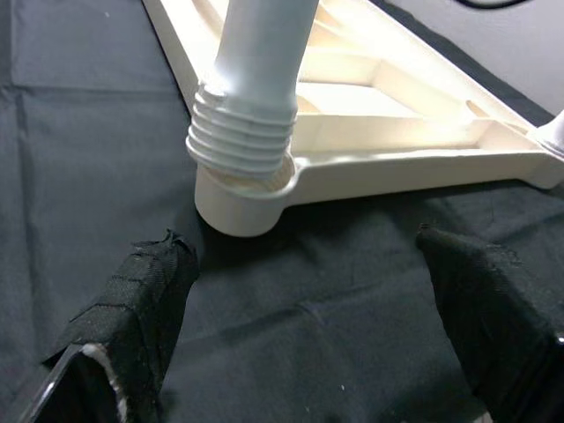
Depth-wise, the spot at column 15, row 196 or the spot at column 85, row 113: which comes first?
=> The spot at column 15, row 196, by the look of it.
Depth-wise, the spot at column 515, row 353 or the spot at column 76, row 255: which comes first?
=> The spot at column 515, row 353, by the look of it.
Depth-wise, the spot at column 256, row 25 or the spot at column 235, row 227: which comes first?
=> The spot at column 256, row 25, by the look of it.
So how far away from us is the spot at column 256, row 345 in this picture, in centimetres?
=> 16.5 cm or so.
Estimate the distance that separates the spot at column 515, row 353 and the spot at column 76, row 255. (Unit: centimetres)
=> It comes to 17.4 cm.
